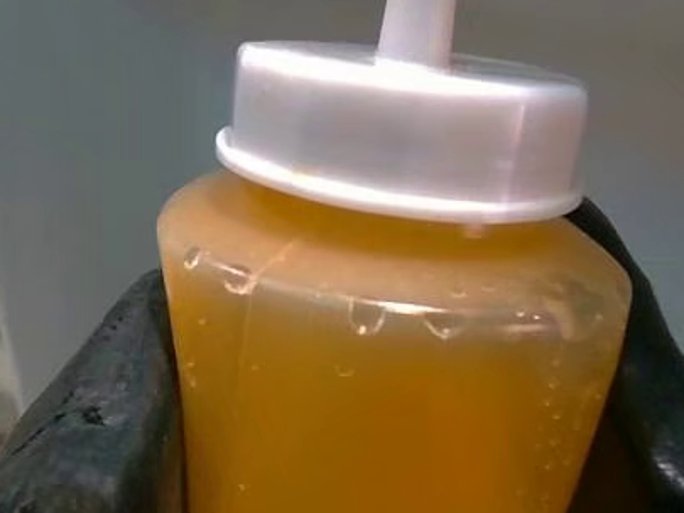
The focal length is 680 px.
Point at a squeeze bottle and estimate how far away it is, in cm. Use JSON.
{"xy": [396, 318], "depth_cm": 5.6}
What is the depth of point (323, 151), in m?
0.06
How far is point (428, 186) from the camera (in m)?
0.06
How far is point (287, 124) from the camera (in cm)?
6.1
